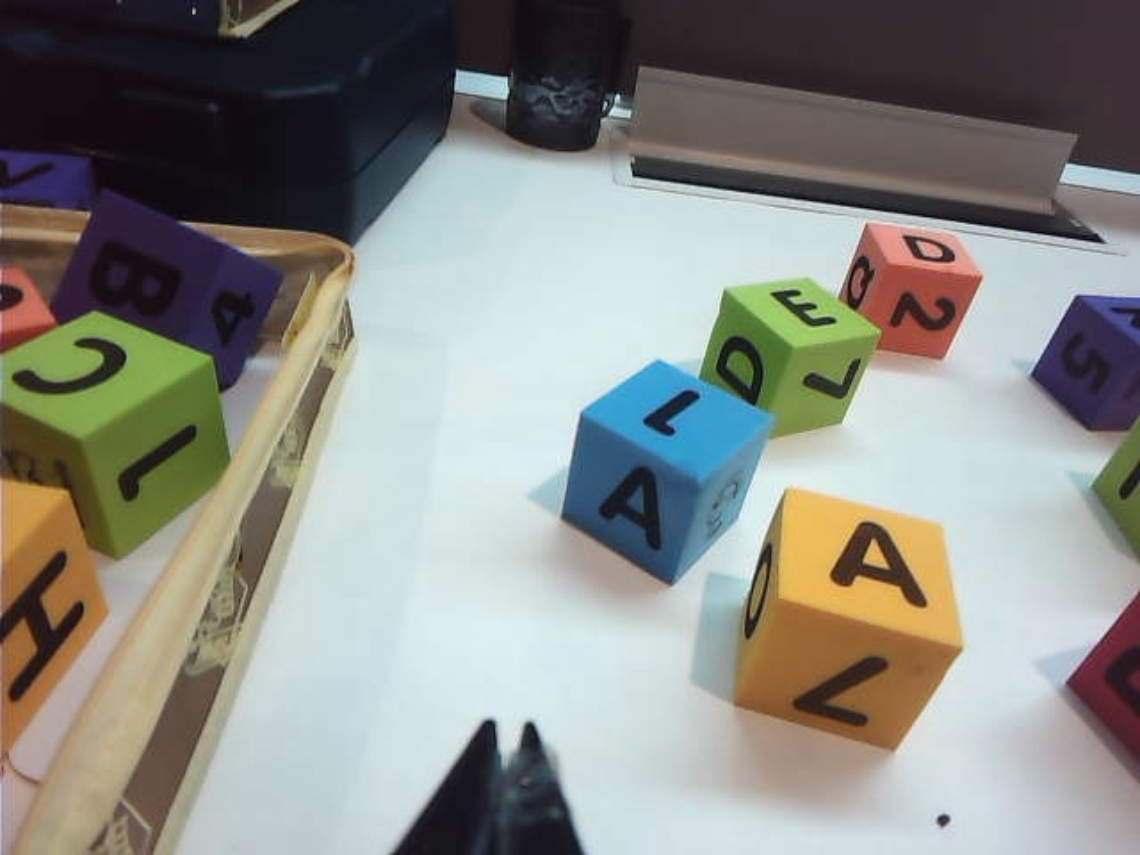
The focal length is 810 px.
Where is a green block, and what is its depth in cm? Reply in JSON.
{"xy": [789, 353], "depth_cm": 33.3}
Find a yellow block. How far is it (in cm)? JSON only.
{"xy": [846, 613], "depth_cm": 21.8}
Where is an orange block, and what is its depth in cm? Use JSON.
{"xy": [909, 285], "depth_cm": 42.0}
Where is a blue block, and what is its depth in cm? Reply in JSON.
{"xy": [663, 469], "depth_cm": 26.2}
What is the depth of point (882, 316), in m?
0.43
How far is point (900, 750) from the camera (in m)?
0.24
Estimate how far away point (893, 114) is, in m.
0.66
